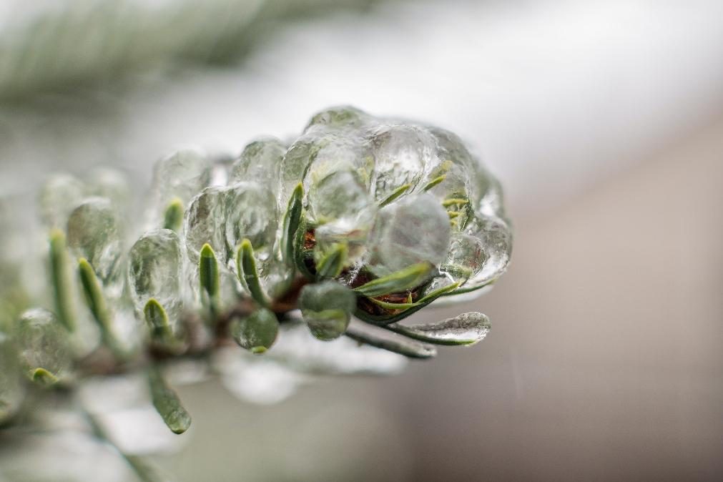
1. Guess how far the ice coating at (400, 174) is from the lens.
~94 mm
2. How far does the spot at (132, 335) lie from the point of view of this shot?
~119 mm
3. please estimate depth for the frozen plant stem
~96 mm
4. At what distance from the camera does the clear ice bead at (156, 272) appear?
~94 mm
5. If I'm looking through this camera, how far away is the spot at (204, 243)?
~95 mm
